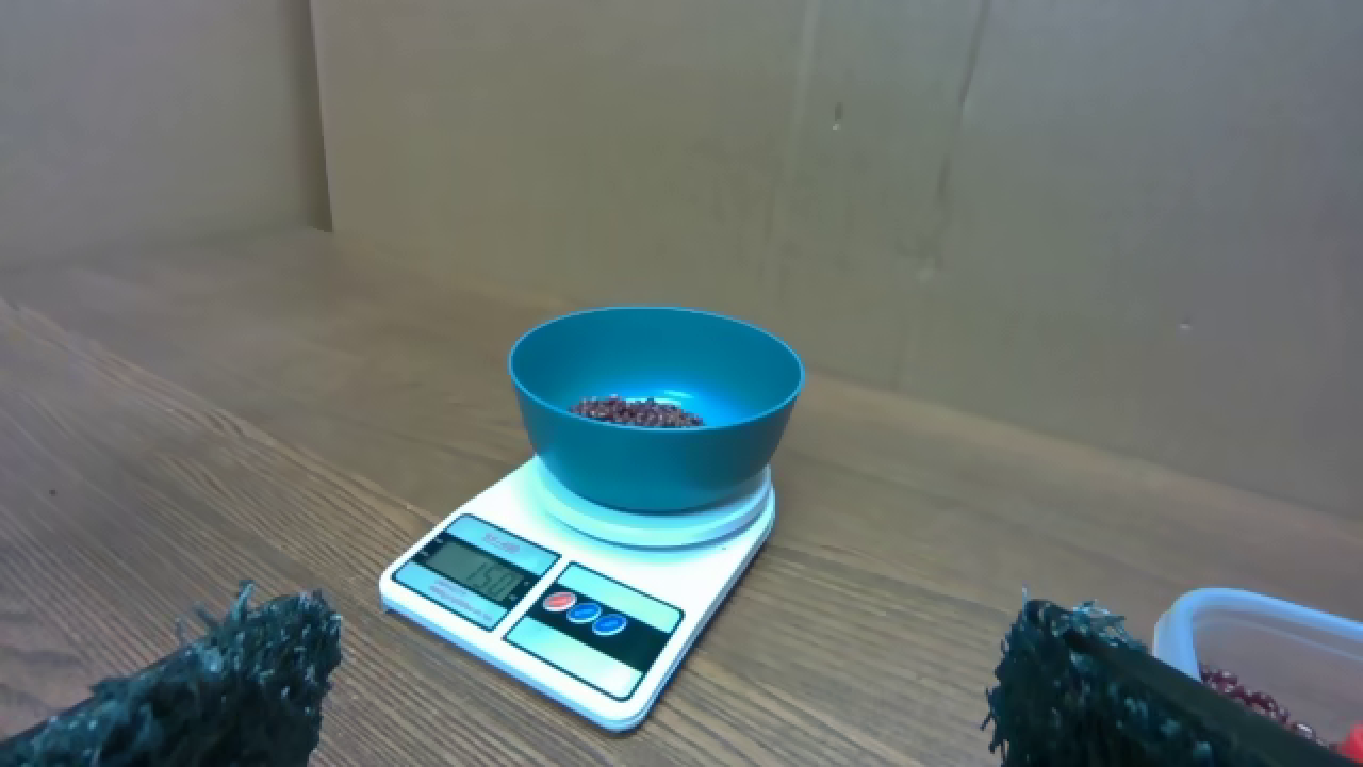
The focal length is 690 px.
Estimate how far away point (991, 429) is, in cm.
58.0
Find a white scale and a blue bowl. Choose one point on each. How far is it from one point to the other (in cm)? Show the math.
White scale: at (569, 586), depth ≈ 34.2 cm
Blue bowl: at (688, 358), depth ≈ 47.3 cm
Offset across the image ≈ 13.2 cm
Depth offset = 47.3 - 34.2 = 13.1 cm
Total distance = sqrt(offset across the image^2 + depth offset^2) = sqrt(13.2^2 + 13.1^2) = 18.6 cm
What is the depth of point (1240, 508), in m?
0.492
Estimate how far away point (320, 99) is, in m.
0.907
